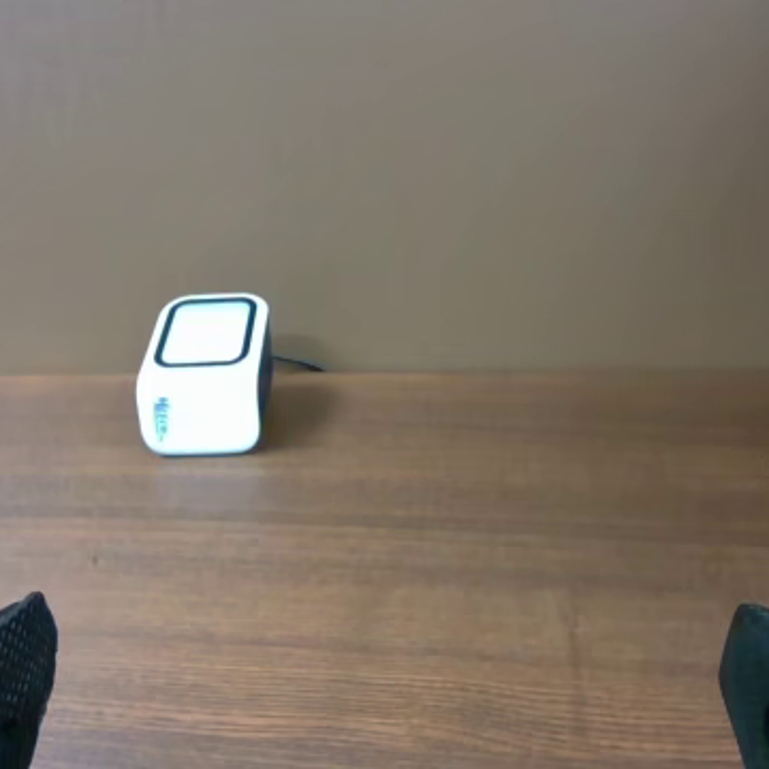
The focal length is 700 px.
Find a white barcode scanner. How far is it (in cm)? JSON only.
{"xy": [203, 387], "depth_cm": 50.1}
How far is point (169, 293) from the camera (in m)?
0.64
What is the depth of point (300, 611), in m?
0.37
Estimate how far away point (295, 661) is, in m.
0.34
